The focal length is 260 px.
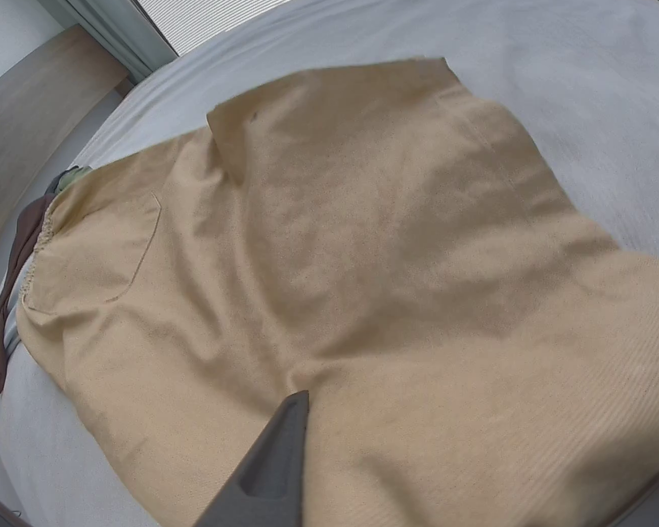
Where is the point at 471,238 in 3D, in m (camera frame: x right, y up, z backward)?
(0.059, 0.010, -0.102)

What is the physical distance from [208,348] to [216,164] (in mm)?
139

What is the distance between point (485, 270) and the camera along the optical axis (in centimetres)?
9.5

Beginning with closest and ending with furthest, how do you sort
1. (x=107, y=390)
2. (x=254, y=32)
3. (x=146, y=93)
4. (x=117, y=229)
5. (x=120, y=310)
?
(x=107, y=390) → (x=120, y=310) → (x=117, y=229) → (x=254, y=32) → (x=146, y=93)

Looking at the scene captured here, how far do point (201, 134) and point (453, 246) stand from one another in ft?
0.74

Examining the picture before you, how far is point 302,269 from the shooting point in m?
0.12

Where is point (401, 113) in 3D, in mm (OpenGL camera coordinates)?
(46, 93, -147)

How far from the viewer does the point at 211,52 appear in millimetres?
544

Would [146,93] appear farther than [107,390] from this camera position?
Yes

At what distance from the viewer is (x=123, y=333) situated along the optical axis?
0.446ft

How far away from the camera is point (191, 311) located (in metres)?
0.14

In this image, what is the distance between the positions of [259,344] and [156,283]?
0.10 meters

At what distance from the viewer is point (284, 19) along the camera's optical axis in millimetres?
458

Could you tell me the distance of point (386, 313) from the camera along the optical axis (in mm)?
103

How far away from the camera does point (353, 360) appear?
10.2 centimetres

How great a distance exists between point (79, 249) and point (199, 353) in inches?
7.76

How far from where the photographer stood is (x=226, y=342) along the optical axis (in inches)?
4.70

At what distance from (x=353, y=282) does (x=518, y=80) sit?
174 mm

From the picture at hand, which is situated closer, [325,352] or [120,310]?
[325,352]

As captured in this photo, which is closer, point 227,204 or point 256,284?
point 256,284

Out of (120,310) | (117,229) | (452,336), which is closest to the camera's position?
(452,336)

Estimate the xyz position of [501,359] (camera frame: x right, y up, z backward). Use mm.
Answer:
(63, -35, -84)

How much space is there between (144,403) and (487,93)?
0.877 ft
